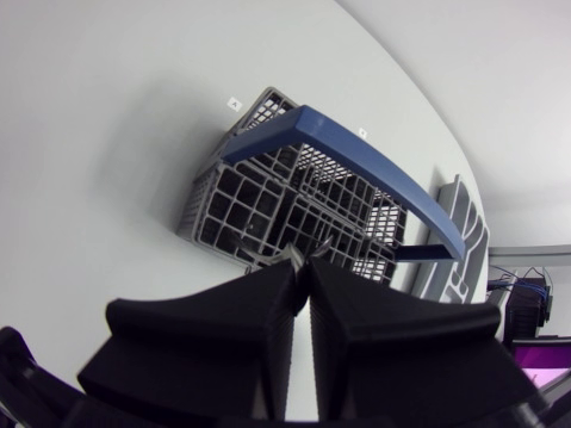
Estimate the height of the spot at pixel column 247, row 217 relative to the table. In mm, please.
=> ~121 mm
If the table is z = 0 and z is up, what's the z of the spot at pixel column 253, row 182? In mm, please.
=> ~120 mm
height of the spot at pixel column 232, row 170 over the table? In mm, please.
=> ~122 mm
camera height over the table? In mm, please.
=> ~310 mm
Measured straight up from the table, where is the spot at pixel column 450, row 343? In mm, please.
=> ~292 mm
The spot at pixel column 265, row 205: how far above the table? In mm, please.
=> ~119 mm
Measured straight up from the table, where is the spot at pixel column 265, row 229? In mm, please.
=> ~120 mm
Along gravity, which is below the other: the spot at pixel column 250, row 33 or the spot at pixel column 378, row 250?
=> the spot at pixel column 250, row 33
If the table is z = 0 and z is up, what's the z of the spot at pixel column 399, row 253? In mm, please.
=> ~128 mm
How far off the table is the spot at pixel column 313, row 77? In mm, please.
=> ~0 mm
